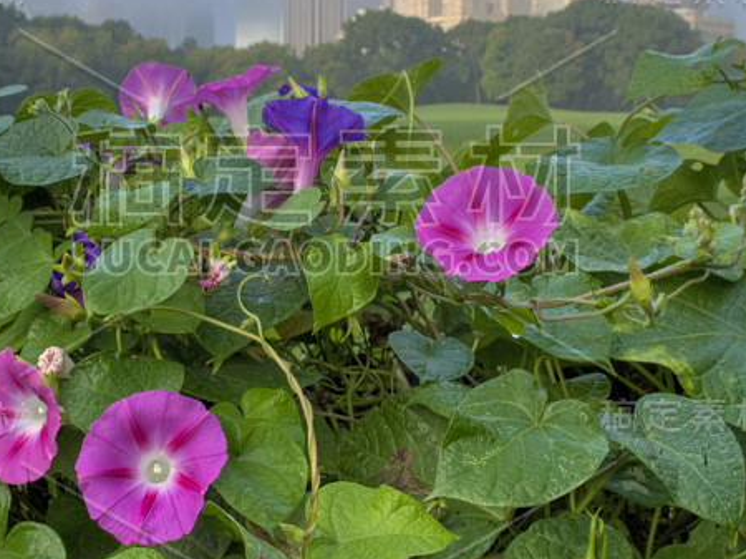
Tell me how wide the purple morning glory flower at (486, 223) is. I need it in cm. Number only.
5.5
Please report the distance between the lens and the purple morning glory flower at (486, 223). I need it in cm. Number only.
46.1
